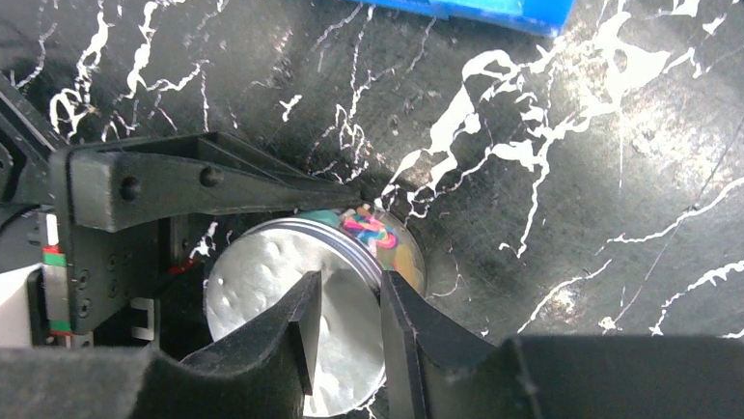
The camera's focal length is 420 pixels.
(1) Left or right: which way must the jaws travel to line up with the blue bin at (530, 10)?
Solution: right
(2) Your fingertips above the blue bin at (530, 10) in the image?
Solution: no
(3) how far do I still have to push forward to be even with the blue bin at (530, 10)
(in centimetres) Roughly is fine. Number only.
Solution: 4
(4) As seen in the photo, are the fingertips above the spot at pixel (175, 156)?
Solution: no
